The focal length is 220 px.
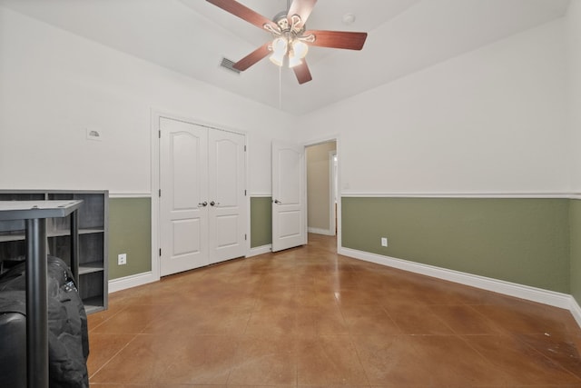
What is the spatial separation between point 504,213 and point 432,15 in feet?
7.00

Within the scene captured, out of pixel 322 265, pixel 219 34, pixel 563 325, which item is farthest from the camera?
pixel 322 265

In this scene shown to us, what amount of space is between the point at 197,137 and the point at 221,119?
511mm

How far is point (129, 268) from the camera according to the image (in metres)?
2.45

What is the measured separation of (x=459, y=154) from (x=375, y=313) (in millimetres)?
2014

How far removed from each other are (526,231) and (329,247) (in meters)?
2.66

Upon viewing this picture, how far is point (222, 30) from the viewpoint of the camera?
251 centimetres

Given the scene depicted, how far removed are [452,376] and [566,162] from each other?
7.07 ft

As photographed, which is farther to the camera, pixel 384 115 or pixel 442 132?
pixel 384 115

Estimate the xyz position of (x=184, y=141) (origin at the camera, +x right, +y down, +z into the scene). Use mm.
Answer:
(-1409, -701, 2904)

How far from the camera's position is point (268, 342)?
1.52 metres

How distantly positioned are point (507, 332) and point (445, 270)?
3.32 feet

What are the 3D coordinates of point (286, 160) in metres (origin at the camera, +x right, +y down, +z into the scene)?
(-0.08, -0.63, 4.08)

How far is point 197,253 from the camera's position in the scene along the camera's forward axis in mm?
3008

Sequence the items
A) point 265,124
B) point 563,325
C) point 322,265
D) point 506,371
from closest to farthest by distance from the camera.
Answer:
point 506,371, point 563,325, point 322,265, point 265,124

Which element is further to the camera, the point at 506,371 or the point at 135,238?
the point at 135,238

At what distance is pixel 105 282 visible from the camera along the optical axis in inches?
79.1

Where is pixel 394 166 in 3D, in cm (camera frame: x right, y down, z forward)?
(146, -38, 306)

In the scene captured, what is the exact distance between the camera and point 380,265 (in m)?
3.12

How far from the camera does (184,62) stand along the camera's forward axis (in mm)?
2723

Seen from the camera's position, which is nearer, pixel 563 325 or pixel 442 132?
pixel 563 325

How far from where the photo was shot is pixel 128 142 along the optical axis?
2473 millimetres

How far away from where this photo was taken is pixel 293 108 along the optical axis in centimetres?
414
